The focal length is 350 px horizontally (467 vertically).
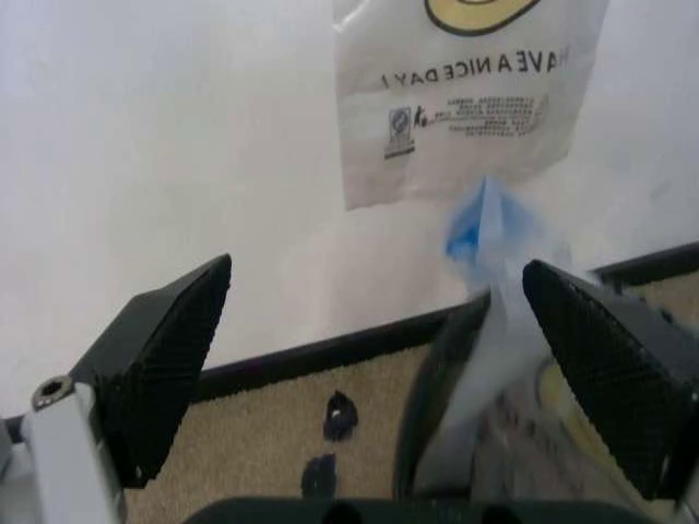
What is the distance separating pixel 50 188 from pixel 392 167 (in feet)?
1.17

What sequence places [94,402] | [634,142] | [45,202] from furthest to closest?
[634,142] > [45,202] > [94,402]

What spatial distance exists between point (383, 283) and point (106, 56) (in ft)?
1.21

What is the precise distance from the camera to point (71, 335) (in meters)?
0.45

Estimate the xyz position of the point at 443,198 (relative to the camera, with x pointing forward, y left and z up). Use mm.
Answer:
(458, -122, 65)

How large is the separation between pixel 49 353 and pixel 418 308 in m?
0.51

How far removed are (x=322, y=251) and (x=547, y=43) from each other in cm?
30.5

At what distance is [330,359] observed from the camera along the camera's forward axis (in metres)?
0.57

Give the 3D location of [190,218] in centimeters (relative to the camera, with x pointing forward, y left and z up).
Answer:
(39.9, 17.9, 4.0)

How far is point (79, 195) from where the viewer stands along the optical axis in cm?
35.9

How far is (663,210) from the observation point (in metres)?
0.56

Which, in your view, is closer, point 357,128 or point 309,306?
point 357,128

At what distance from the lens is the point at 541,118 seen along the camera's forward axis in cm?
41.6

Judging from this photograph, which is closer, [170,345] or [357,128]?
[170,345]

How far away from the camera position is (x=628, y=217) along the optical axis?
0.55 metres

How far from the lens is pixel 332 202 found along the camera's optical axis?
1.401ft

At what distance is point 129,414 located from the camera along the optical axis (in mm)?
74
